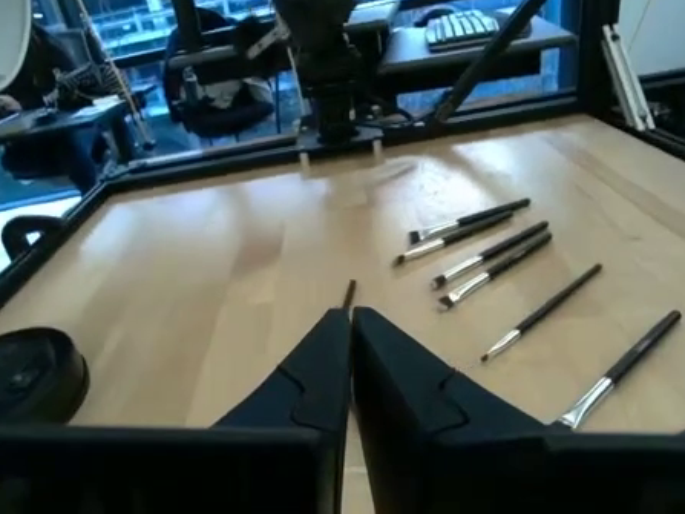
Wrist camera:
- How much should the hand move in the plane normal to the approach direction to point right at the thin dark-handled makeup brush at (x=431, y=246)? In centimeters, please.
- It's 10.2cm to the right and 10.0cm down in the gripper's frame.
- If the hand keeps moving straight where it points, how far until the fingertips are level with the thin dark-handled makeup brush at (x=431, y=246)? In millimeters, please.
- 322mm from the fingertips.
